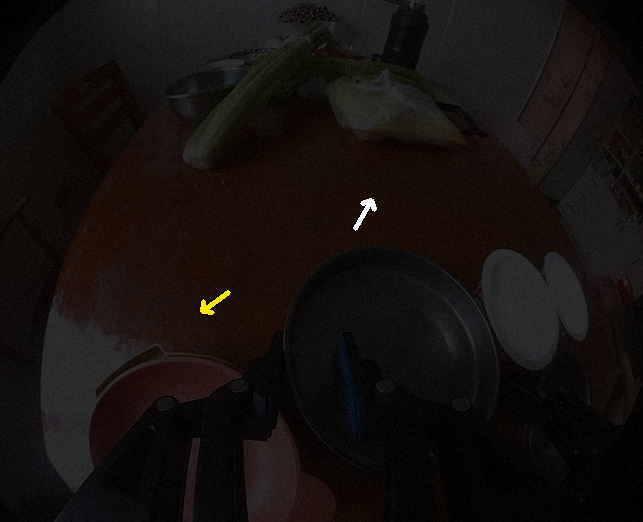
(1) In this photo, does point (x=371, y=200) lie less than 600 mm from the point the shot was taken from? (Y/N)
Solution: Y
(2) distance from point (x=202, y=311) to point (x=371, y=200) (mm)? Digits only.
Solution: 198
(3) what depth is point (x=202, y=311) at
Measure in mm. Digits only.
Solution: 177
